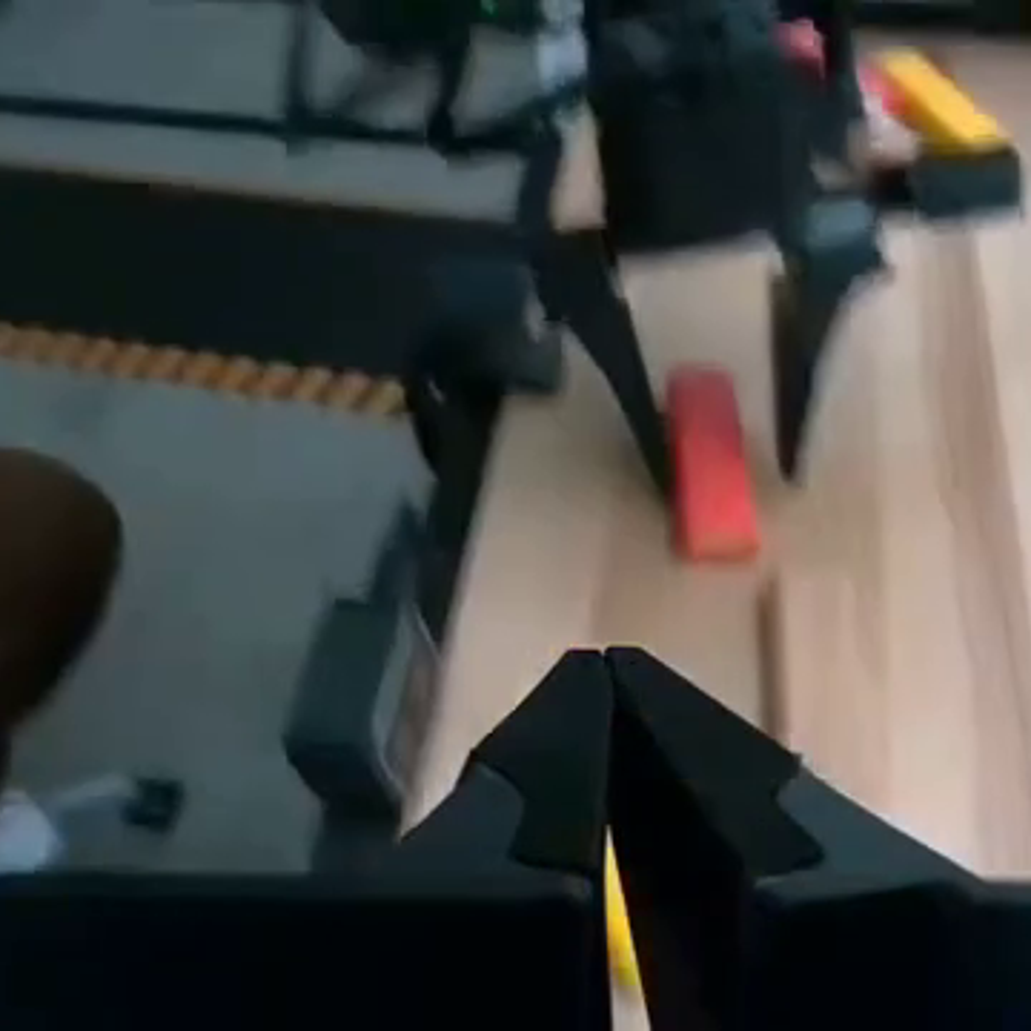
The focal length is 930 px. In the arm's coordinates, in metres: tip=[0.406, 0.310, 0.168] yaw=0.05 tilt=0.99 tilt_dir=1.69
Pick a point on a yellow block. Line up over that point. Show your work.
Yellow block: pixel (926, 98)
Going straight down, the gripper lands at: (632, 959)
Gap right in the picture ≈ 0.161 m
Gap up in the picture ≈ 0.358 m
Picture right, in the arm's axes = (cos(yaw), sin(yaw)) = (cos(0.05), sin(0.05)) = (0.999, 0.050)
Picture up, in the arm's axes = (-sin(yaw), cos(yaw)) = (-0.050, 0.999)
Move = gap right × picture right + gap up × picture up = 0.161 × (0.999, 0.050) + 0.358 × (-0.050, 0.999) = (0.143, 0.366) m
Goal = tip + move = (0.406, 0.310) + (0.143, 0.366) = (0.549, 0.676) m
Length of the move = √(0.143² + 0.366²) = 0.393 m
Already lined up (within 0.02 m)? 0.393 ≥ 0.02, so no
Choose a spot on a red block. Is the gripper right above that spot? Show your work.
Red block: pixel (717, 502)
Going straight down, the gripper lands at: (632, 959)
Gap right in the picture ≈ 0.037 m
Gap up in the picture ≈ 0.134 m
Picture right, in the arm's axes = (cos(yaw), sin(yaw)) = (cos(0.05), sin(0.05)) = (0.999, 0.050)
Picture up, in the arm's axes = (-sin(yaw), cos(yaw)) = (-0.050, 0.999)
Move = gap right × picture right + gap up × picture up = 0.037 × (0.999, 0.050) + 0.134 × (-0.050, 0.999) = (0.030, 0.136) m
Goal = tip + move = (0.406, 0.310) + (0.030, 0.136) = (0.436, 0.446) m
Length of the move = √(0.030² + 0.136²) = 0.139 m
Lined up (within 0.02 m)? 0.139 ≥ 0.02, so no
